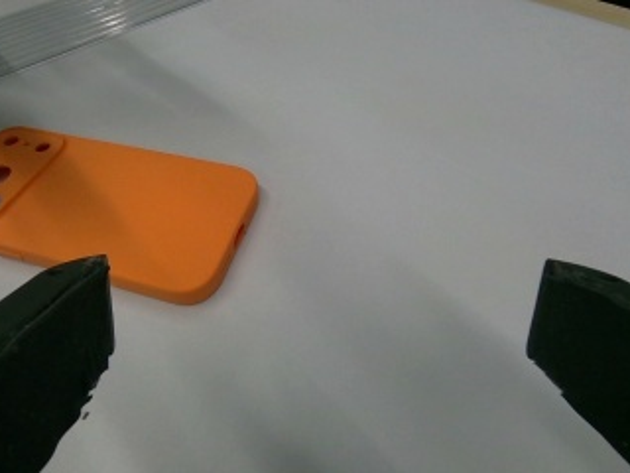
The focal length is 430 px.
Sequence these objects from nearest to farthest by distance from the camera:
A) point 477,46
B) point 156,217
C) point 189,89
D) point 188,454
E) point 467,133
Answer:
point 188,454 < point 156,217 < point 467,133 < point 189,89 < point 477,46

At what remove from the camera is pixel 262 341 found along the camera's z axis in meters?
0.165

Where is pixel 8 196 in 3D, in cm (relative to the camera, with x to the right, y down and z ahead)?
(-14.4, -1.9, 18.9)

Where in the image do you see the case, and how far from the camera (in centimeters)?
(105, 211), 18.8 centimeters

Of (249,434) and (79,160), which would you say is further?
(79,160)

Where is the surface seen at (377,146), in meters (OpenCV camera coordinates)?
(0.033, -0.049, 0.239)

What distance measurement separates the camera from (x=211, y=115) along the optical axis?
0.837 ft

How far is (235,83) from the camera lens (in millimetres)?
277

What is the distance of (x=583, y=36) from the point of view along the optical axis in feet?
1.058

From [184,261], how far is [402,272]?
92 millimetres

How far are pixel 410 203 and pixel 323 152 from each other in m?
0.056

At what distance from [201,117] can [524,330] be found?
0.662 ft

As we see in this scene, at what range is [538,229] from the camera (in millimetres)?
205

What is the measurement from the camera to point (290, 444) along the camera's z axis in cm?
14.2

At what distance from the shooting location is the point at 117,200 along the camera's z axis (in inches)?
7.60

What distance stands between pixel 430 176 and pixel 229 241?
11.0 centimetres

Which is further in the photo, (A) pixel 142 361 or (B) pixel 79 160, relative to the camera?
(B) pixel 79 160

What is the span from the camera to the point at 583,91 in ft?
0.910
